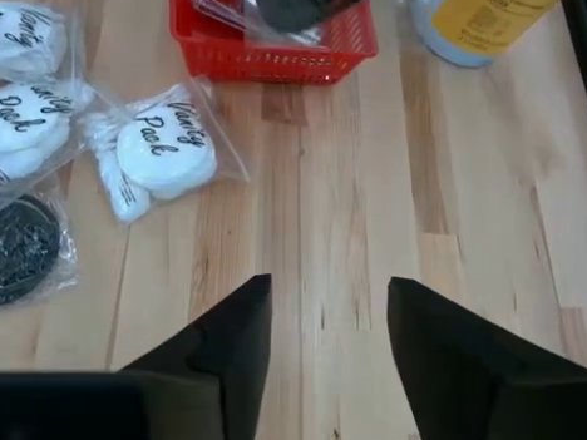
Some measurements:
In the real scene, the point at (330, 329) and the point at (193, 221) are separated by 12.4 centimeters, point to point.
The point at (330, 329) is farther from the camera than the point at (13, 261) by 4.7 centimeters.
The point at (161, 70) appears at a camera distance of 32.2 centimeters.
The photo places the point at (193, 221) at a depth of 29.1 centimeters.
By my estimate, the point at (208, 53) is 29.0 centimeters from the camera.
